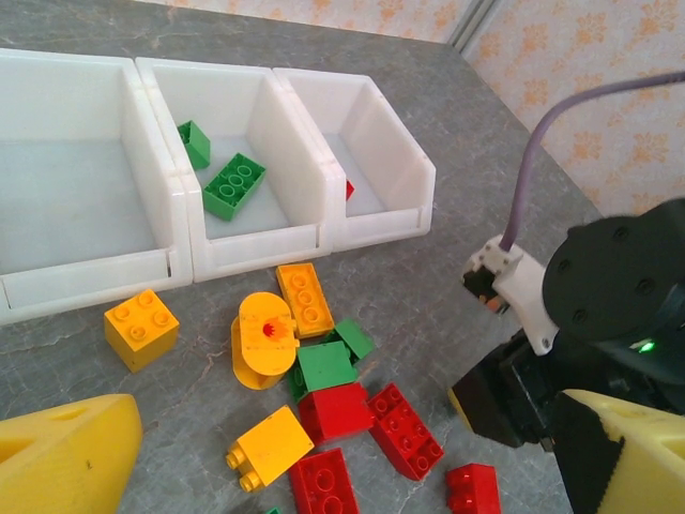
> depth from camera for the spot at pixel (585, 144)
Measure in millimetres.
Approximately 719mm.
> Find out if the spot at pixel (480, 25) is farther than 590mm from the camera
yes
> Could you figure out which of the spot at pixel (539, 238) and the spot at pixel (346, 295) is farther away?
I'd go with the spot at pixel (539, 238).
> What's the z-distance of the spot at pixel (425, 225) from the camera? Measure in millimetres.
The camera is 424mm from the spot at pixel (425, 225).
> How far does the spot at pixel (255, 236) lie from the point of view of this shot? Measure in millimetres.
I'd estimate 321mm.
